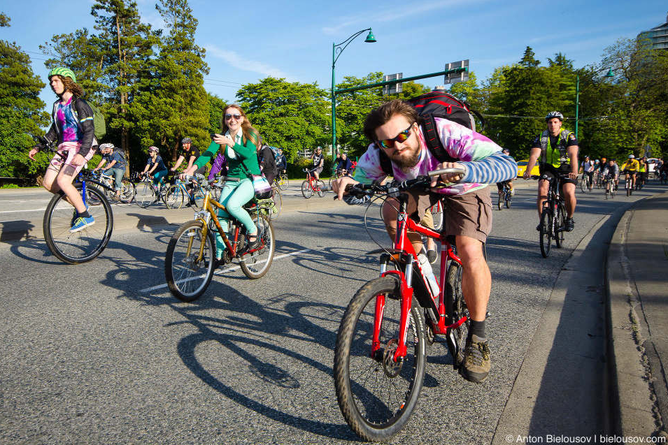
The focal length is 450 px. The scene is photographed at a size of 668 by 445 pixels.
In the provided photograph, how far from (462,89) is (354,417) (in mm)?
64676

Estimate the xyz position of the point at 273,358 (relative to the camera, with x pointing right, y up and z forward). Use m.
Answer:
(-0.40, -0.90, 2.96)

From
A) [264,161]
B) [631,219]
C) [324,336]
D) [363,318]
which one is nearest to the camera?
[363,318]

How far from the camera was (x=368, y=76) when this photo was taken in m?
52.4

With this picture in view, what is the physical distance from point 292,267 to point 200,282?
62.9 inches

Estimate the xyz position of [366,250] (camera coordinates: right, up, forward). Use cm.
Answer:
(50, -43, 694)

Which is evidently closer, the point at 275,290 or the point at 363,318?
the point at 363,318

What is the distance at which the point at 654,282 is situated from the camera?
4385 mm

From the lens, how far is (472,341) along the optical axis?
2.70 meters

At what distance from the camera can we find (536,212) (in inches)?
524

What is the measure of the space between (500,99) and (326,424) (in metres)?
62.9

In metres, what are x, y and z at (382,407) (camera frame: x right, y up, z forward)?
(0.24, -0.92, 2.24)

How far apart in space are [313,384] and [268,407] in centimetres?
34

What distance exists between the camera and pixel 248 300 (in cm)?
426

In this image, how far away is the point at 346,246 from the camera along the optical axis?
23.5ft

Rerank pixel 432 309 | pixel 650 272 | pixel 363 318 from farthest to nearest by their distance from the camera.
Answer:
pixel 650 272 > pixel 432 309 > pixel 363 318

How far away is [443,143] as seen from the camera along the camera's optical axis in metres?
2.40

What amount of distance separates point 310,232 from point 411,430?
664cm

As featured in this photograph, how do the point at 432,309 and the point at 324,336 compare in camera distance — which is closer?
the point at 432,309

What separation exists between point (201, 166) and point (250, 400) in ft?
10.1

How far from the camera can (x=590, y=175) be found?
24.8m

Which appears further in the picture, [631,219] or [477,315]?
[631,219]

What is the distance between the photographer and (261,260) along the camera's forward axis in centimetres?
551
